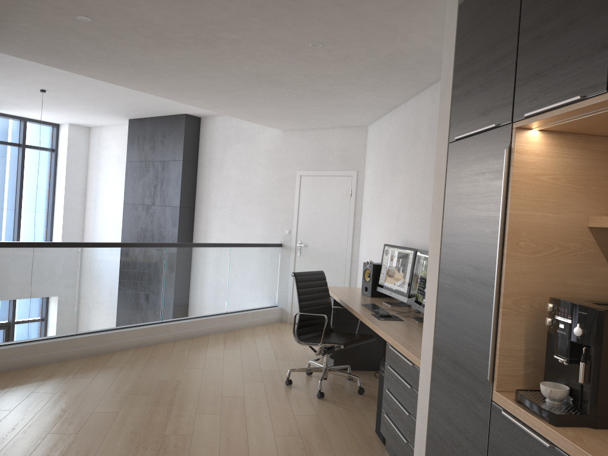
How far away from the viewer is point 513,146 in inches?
80.0

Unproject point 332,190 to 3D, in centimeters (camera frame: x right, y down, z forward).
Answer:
(37, -49, 697)

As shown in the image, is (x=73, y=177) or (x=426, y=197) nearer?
(x=426, y=197)

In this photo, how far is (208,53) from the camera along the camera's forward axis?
4.08 m

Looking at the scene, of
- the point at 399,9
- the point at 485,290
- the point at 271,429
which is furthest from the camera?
the point at 271,429

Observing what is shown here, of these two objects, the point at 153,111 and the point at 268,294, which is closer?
the point at 268,294

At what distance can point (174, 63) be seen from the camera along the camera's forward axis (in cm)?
442

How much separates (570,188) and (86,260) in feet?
14.5

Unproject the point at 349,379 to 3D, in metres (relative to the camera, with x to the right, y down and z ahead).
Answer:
(0.42, 1.41, 4.88)

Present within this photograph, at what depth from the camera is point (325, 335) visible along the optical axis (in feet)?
15.5

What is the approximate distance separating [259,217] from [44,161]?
5218mm

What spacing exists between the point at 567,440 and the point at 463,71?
66.1 inches

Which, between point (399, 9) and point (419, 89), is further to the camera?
point (419, 89)

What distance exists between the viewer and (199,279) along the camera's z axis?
6.29 meters

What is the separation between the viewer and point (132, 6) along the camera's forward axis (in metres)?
3.24

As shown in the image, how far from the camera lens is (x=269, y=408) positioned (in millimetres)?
4042

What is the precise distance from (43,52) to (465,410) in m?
4.20

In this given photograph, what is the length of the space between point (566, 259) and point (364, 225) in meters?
4.49

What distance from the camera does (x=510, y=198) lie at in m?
2.03

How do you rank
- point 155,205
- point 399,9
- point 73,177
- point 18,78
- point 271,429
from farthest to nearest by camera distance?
point 73,177, point 155,205, point 18,78, point 271,429, point 399,9

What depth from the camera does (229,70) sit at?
4528 millimetres

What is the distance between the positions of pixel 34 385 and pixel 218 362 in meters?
1.64

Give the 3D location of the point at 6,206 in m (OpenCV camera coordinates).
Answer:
(-5.52, -0.39, 9.78)
